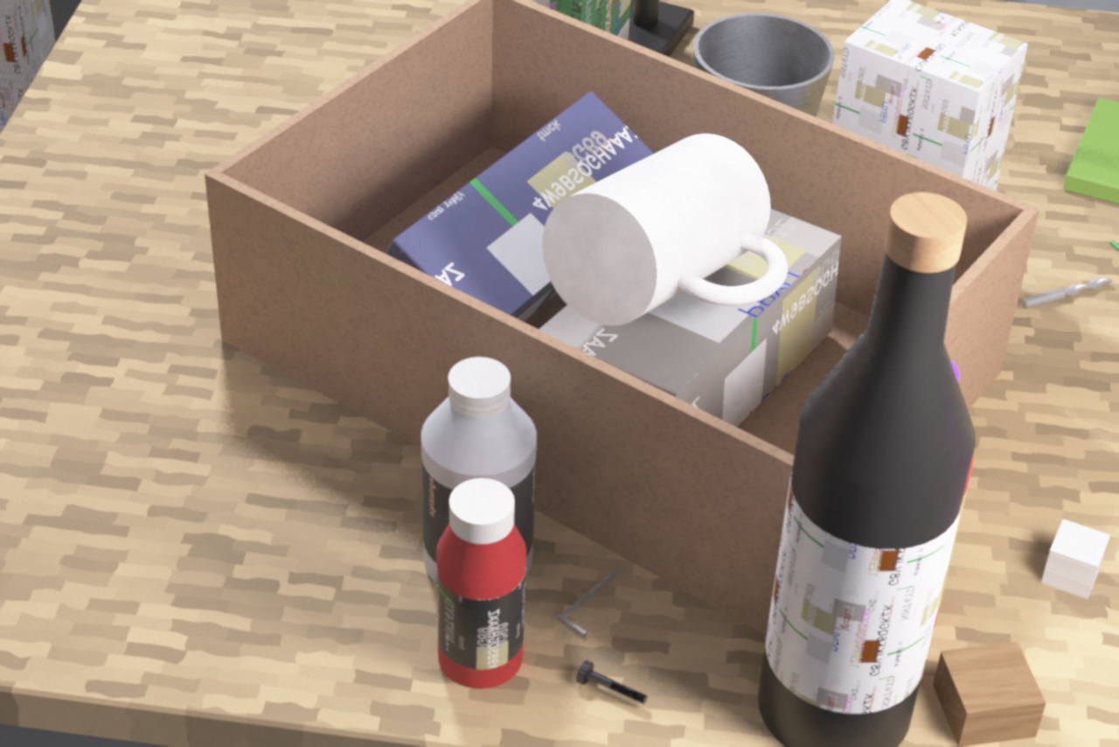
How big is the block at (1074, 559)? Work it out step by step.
Physical span ≈ 3.4 cm
Endpoints: (1064, 590), (1086, 528)
Span in the image = √((1086 - 1064)² + (590 - 528)²) = 66 px
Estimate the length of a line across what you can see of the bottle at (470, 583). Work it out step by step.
Physical span ≈ 4.2 cm
Endpoints: (437, 583), (524, 583)
Span in the image = 524 - 437 = 87 px
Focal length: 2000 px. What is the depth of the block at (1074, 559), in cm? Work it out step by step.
Distance from the camera = focal length · physical span / span in the image = 2000 · 3.4 / 66 = 103.0 cm
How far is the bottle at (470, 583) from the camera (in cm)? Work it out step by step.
Distance from the camera = focal length · physical span / span in the image = 2000 · 4.2 / 87 = 96.6 cm
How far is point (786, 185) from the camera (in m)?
1.19
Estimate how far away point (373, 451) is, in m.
1.11
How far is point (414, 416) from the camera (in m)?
1.10
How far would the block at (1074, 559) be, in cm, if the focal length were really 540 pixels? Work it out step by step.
Distance from the camera = focal length · physical span / span in the image = 540 · 3.4 / 66 = 27.8 cm
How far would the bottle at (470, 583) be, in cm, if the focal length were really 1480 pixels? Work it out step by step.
Distance from the camera = focal length · physical span / span in the image = 1480 · 4.2 / 87 = 71.4 cm
